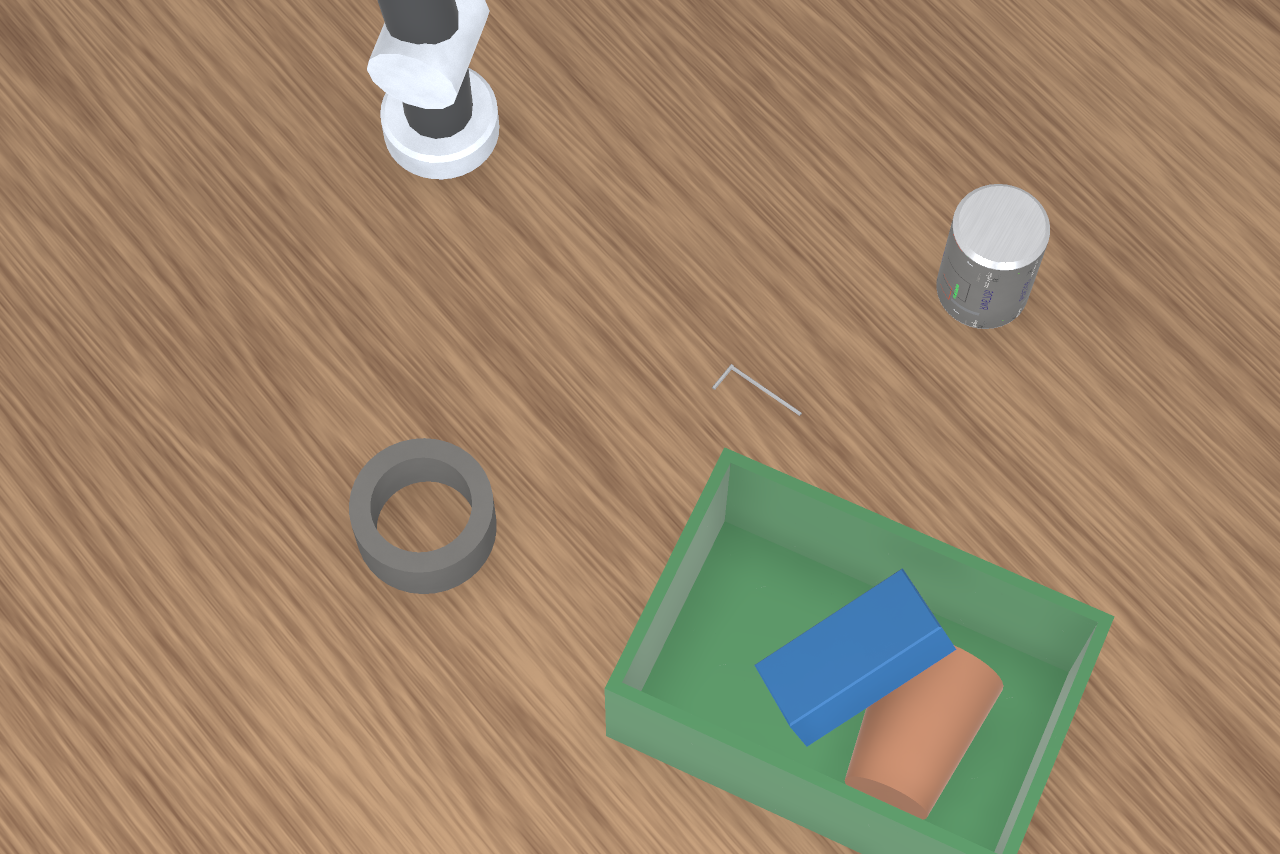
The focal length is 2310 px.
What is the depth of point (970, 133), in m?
1.91
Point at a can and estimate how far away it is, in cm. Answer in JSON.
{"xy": [992, 255], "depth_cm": 174.0}
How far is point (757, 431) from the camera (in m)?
1.80
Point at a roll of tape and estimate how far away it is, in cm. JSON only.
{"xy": [403, 473], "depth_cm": 175.8}
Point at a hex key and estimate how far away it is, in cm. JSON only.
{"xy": [756, 384], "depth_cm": 181.5}
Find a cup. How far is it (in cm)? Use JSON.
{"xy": [922, 732], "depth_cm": 161.8}
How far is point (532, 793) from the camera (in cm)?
168.7
